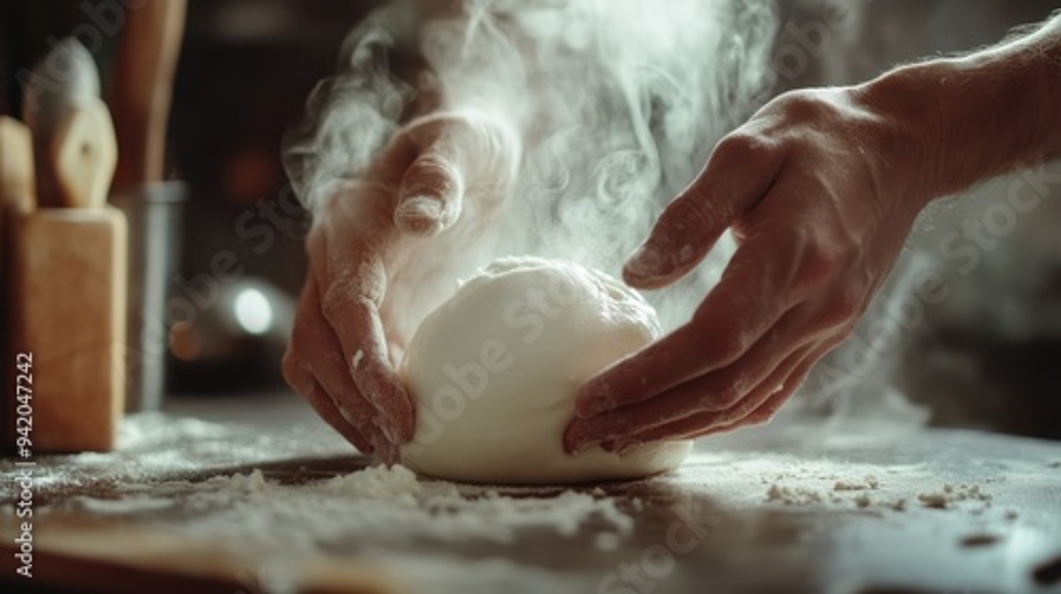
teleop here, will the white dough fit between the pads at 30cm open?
Yes.
